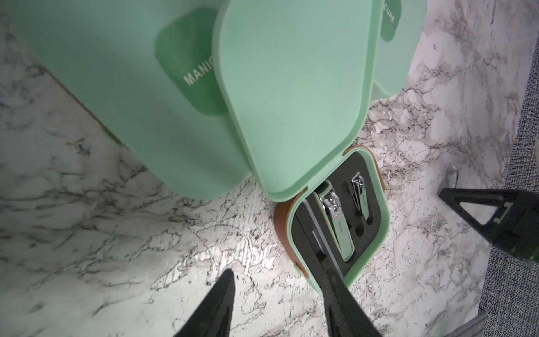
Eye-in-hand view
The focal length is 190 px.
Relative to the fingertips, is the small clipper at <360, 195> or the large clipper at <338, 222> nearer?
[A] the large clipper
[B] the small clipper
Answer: A
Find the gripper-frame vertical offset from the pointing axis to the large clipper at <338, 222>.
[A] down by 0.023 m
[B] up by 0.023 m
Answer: A
